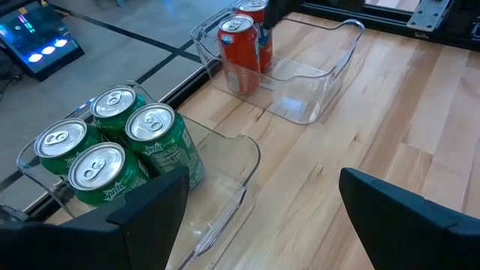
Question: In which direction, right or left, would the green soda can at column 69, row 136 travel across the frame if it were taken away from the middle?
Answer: Left.

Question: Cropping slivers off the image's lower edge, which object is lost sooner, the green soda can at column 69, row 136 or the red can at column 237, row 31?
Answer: The green soda can.

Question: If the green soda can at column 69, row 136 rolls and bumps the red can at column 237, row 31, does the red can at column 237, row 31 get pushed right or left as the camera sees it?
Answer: Right.

